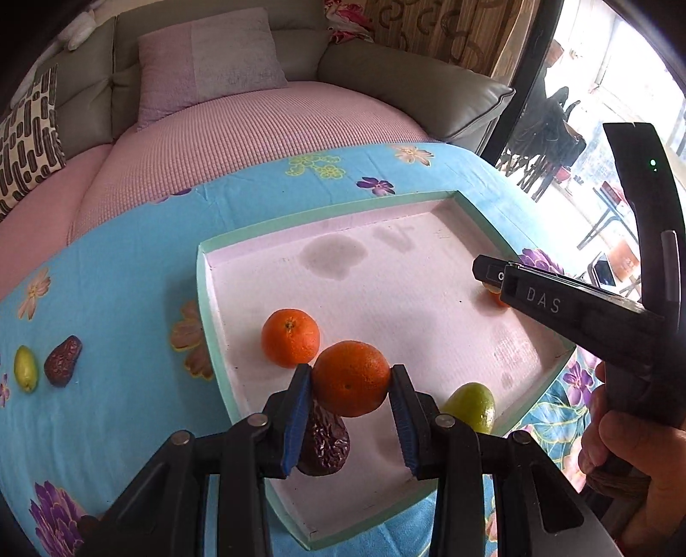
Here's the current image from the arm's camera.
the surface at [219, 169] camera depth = 31.7 centimetres
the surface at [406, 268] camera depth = 24.2 centimetres
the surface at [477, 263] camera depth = 17.6 centimetres
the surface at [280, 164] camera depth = 31.3 centimetres
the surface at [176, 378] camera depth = 15.9 centimetres
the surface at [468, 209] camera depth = 28.1 centimetres
